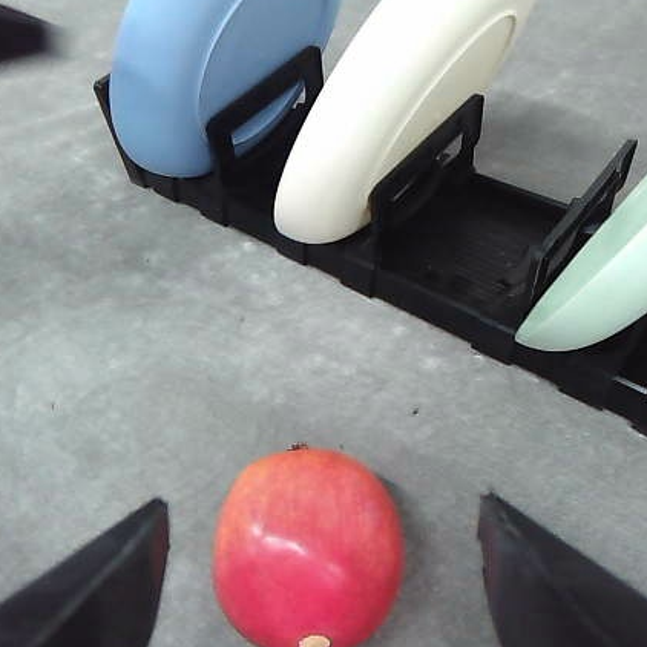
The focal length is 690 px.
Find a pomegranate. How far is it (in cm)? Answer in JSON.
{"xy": [308, 554], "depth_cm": 24.6}
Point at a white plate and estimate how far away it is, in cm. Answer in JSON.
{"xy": [400, 103], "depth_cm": 30.5}
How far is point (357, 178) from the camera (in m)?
0.335
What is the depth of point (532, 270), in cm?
32.7
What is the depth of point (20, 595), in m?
0.090
